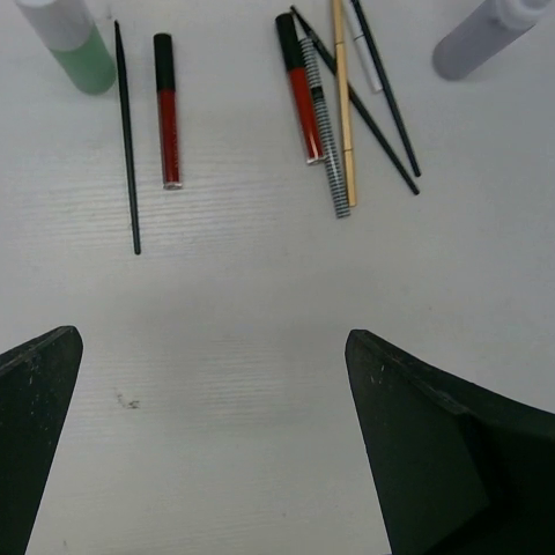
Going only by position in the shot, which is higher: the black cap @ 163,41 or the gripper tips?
the black cap @ 163,41
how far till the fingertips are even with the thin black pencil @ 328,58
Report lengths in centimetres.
24.5
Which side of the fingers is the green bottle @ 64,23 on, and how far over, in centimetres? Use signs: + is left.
7.7
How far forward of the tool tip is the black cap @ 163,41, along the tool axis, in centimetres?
23.7
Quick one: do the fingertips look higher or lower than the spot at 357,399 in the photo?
higher
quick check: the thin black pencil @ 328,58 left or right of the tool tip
right
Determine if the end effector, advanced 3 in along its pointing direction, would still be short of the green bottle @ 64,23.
yes
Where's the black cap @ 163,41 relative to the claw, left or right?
left
